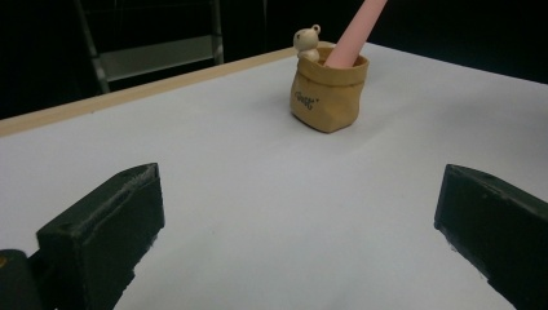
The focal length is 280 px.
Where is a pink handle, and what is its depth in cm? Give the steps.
Position in the image: (345, 53)
Opposite edges: (348, 28), (366, 40)
Span in the image = √((366 − 348)² + (40 − 28)²) = 22 px
Actual span ≈ 2.4 cm
Depth = focal length × actual span ÷ span in the image = 280 × 2.4 ÷ 22 = 30.5 cm
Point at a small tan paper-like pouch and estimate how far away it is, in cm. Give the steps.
Position in the image: (326, 87)
Opposite edges: (293, 81), (358, 98)
Span in the image = √((358 − 293)² + (98 − 81)²) = 67 px
Actual span ≈ 7.6 cm
Depth = focal length × actual span ÷ span in the image = 280 × 7.6 ÷ 67 = 31.8 cm
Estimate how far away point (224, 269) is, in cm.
18.5
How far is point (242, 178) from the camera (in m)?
0.258
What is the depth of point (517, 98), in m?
0.434
